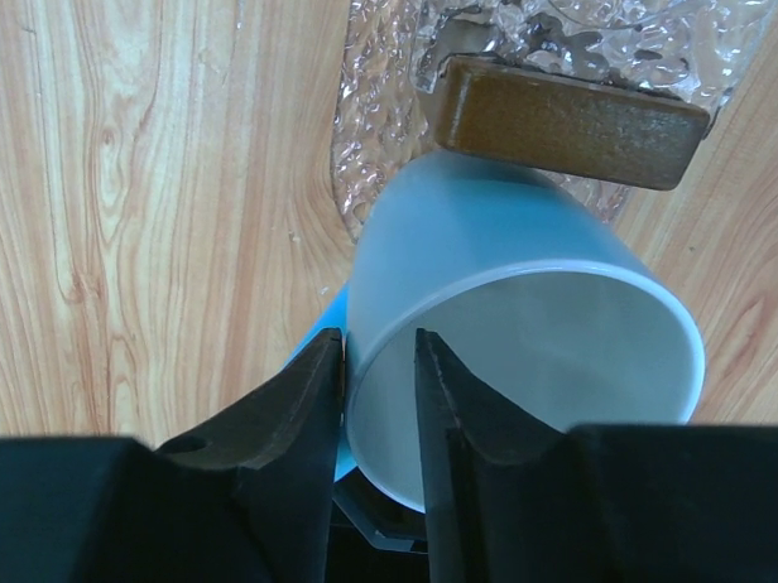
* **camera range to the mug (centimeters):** 10.6
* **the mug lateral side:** right
